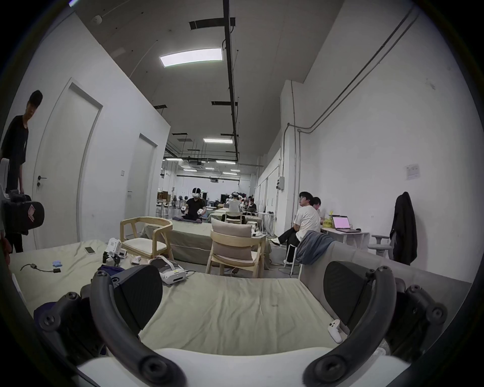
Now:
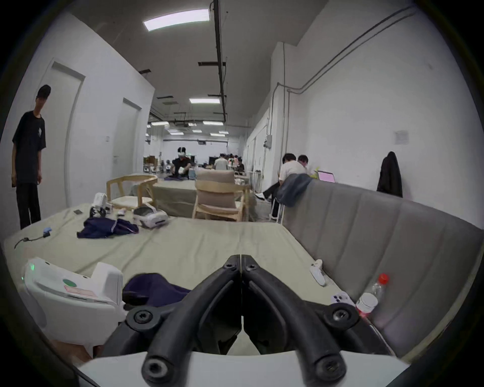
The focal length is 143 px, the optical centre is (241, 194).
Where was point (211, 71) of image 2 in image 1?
[224, 111]
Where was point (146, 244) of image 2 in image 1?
[166, 304]
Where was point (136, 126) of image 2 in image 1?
[151, 162]
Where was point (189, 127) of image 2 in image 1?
[202, 165]
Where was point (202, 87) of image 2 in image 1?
[215, 126]
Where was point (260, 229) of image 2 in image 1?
[278, 287]
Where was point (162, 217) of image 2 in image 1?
[180, 274]
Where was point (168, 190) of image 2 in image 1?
[182, 234]
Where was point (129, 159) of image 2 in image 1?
[143, 194]
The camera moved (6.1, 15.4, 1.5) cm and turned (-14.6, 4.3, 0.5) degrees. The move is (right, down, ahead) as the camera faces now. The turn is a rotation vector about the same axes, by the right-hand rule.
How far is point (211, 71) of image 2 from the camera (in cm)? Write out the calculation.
Same point in image 1: (224, 111)
Lens distortion: too large to triangulate
Estimated depth ≈ 485.5 cm
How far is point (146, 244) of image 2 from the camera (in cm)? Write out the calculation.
Same point in image 1: (166, 304)
Lens distortion: too large to triangulate
Estimated depth ≈ 56.6 cm
